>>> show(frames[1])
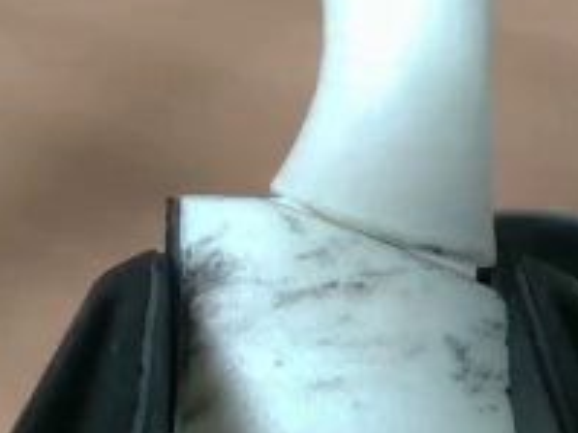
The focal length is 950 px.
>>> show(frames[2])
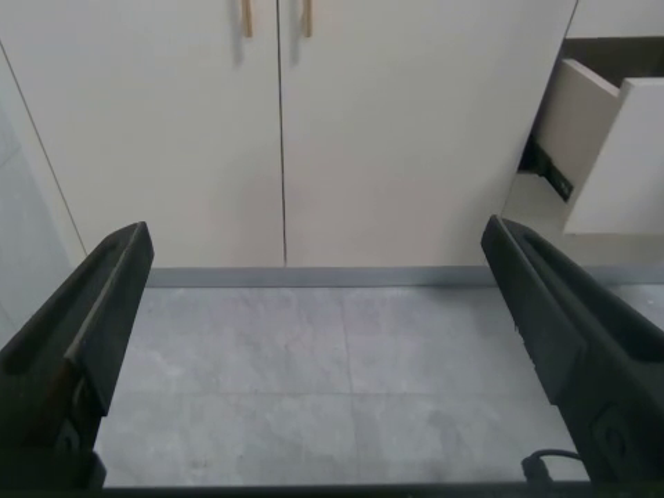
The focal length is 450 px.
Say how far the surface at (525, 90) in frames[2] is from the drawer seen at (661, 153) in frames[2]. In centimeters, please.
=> 20.8 cm
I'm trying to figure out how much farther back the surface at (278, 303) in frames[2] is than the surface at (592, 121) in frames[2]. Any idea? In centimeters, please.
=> 36.0 cm
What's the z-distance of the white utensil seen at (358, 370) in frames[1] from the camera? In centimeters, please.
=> 12.6 cm
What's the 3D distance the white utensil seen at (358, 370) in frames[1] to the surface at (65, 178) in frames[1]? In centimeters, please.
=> 59.6 cm
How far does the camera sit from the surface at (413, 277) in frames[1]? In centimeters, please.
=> 13.2 cm
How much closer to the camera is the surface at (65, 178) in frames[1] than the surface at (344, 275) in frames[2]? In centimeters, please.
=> 35.5 cm
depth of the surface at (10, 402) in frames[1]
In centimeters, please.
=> 55.6 cm
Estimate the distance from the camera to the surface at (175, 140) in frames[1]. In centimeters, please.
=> 70.1 cm
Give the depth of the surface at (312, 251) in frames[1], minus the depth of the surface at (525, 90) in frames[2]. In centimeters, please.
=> -60.4 cm
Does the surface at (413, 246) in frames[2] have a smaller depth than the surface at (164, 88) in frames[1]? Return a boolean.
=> false
